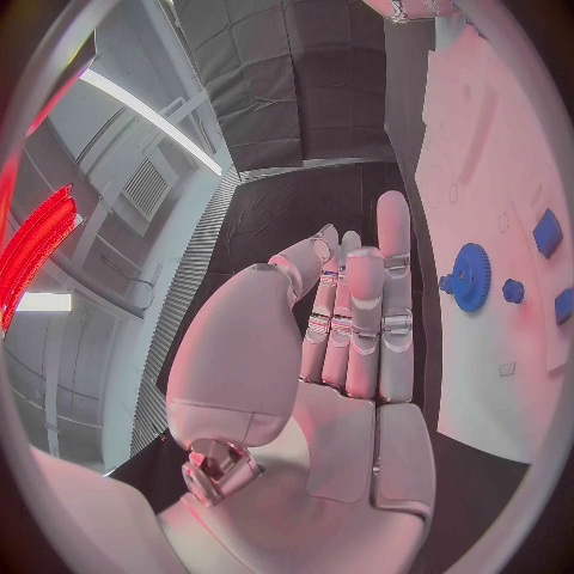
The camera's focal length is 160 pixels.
<question>quick check: pixel (184,233) or pixel (165,220) closer to cam?
(A) pixel (165,220) (B) pixel (184,233)</question>
<answer>B</answer>
<question>Pixel (217,227) or pixel (184,162): which one is farther away from the camera?
(A) pixel (184,162) (B) pixel (217,227)</question>
<answer>A</answer>
<question>What's the distance from my viewpoint to pixel (162,359)?
(A) 2 feet (B) 3 feet</question>
<answer>B</answer>
<question>From this vantage point, how far off is pixel (240,262)?
(A) 2 feet (B) 3 feet</question>
<answer>B</answer>
<question>Between pixel (184,162) and pixel (236,148), what's the distance?
(A) 2 feet (B) 5 feet (C) 3 feet</question>
<answer>B</answer>
